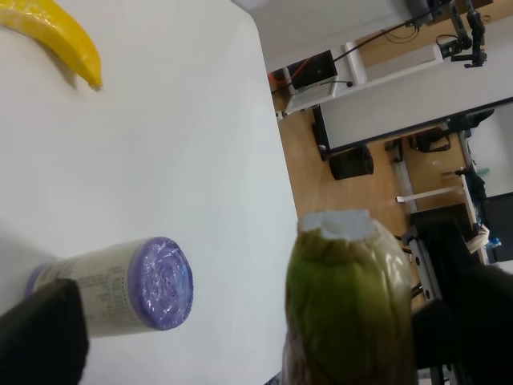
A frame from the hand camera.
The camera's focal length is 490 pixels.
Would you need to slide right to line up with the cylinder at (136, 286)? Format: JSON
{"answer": false}
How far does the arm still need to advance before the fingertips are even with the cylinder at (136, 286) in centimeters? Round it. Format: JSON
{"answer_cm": 17}
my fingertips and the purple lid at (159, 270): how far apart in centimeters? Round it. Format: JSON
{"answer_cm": 23}
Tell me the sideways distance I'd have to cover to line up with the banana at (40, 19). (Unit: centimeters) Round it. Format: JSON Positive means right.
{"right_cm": -19}
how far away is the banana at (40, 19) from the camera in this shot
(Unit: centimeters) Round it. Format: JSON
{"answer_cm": 43}
